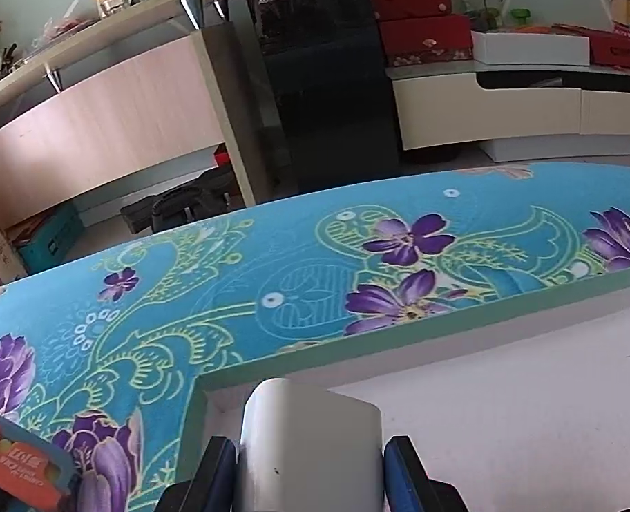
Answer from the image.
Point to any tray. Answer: [584, 388]
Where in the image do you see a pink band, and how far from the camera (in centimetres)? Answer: This photo doesn't show any pink band.
